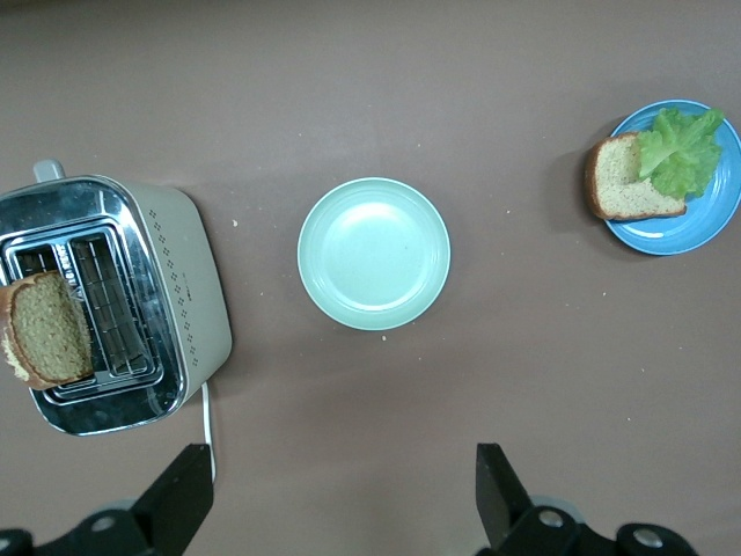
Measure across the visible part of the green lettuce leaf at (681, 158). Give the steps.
Actual size ≈ 10.6 cm
Edge pixels: (681, 114), (681, 197)
Size in pixels = 197 − 114 = 83 px
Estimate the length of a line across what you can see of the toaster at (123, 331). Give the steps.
Actual size ≈ 24.3 cm
Edge pixels: (81, 176), (149, 422)
Size in pixels = √((149 − 81)² + (422 − 176)²) = 255 px
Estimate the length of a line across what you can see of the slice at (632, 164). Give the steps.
Actual size ≈ 10.8 cm
Edge pixels: (629, 132), (637, 217)
Size in pixels = √((637 − 629)² + (217 − 132)²) = 85 px
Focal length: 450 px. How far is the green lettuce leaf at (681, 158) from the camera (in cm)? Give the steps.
Distance = focal length × actual size ÷ size in pixels = 450 × 10.6 ÷ 83 = 57.5 cm
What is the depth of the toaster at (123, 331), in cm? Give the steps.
Distance = focal length × actual size ÷ size in pixels = 450 × 24.3 ÷ 255 = 42.9 cm
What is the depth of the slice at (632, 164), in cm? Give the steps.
Distance = focal length × actual size ÷ size in pixels = 450 × 10.8 ÷ 85 = 57.2 cm
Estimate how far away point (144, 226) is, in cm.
42.6
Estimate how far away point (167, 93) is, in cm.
57.1
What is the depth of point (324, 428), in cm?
64.0
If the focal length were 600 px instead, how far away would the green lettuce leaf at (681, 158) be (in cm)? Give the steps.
Distance = focal length × actual size ÷ size in pixels = 600 × 10.6 ÷ 83 = 76.6 cm
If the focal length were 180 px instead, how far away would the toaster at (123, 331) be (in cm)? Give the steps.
Distance = focal length × actual size ÷ size in pixels = 180 × 24.3 ÷ 255 = 17.2 cm
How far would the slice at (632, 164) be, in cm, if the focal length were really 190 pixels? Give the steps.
Distance = focal length × actual size ÷ size in pixels = 190 × 10.8 ÷ 85 = 24.1 cm
